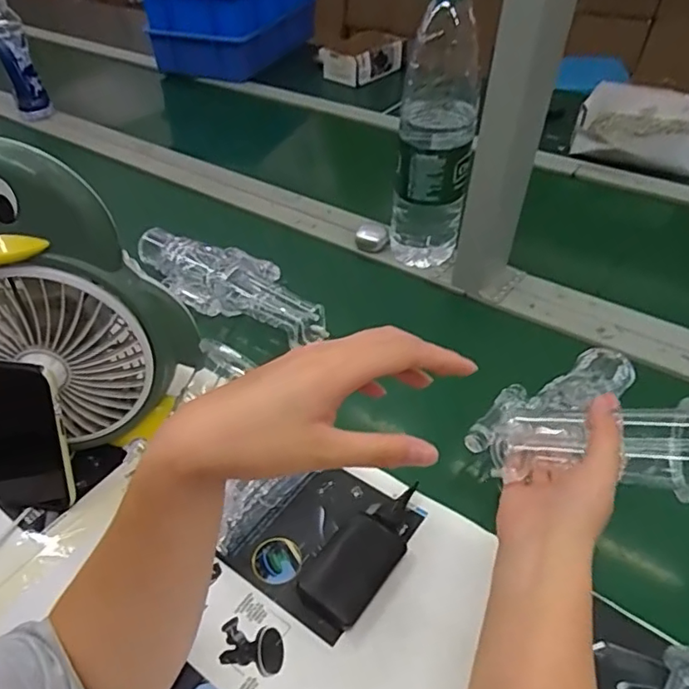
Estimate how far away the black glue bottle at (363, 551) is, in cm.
47.1
